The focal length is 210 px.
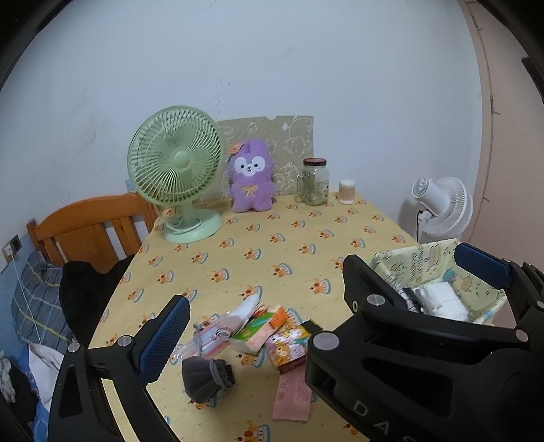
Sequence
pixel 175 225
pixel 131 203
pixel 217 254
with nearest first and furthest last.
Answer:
1. pixel 217 254
2. pixel 175 225
3. pixel 131 203

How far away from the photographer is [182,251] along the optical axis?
46.2 cm

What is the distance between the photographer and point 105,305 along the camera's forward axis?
56.7 centimetres

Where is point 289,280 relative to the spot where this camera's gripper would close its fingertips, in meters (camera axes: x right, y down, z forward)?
(0.027, 0.040, 0.236)

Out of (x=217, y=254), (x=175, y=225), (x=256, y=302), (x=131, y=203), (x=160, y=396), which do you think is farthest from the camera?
(x=131, y=203)

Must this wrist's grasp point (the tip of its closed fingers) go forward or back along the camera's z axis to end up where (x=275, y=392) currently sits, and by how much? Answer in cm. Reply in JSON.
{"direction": "forward", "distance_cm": 6.6}

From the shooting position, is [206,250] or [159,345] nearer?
[159,345]

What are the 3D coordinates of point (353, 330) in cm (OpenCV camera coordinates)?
(2.7, 3.1, 6.2)

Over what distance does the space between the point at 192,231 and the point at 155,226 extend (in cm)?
17.6

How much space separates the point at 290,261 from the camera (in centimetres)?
41.3

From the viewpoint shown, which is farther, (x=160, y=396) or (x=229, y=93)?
(x=229, y=93)

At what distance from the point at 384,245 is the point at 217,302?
1.224ft

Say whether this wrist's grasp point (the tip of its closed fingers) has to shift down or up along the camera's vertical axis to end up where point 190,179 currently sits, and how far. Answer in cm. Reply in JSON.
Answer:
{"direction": "up", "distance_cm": 15.8}

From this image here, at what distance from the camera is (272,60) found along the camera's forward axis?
0.483 meters

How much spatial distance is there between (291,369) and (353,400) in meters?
0.201

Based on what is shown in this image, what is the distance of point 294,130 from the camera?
2.038 ft

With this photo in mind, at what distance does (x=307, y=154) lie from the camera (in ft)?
2.190

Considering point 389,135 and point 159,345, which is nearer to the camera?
point 159,345

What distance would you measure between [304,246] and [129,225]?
657 millimetres

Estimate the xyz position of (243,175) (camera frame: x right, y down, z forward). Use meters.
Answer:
(-0.090, -0.181, 0.585)

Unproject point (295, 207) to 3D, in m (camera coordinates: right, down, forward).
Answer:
(0.066, -0.091, 0.633)

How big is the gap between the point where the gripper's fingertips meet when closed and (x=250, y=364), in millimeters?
166

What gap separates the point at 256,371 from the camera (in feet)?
0.730

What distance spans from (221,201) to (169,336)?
651mm

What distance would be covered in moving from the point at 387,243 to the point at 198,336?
0.429 meters

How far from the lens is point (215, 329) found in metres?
0.259

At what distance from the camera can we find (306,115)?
1.963 ft
